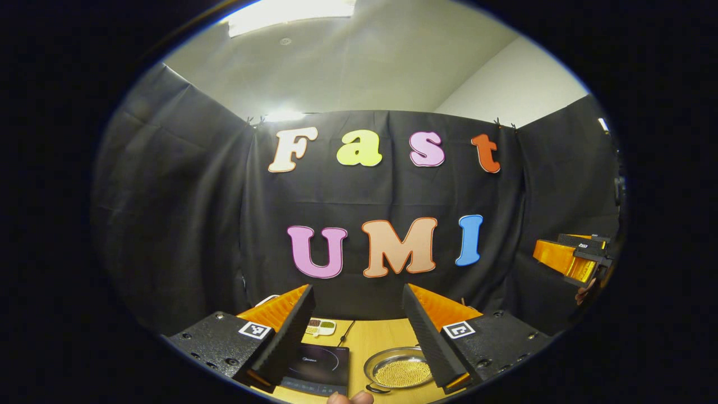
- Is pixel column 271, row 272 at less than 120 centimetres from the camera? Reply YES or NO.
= YES
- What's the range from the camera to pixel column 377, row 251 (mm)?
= 774
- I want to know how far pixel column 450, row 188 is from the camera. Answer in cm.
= 77.4
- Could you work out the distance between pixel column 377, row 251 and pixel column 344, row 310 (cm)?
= 40.9
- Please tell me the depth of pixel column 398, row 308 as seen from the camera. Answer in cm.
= 76.3
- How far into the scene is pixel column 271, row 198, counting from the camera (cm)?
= 84.4
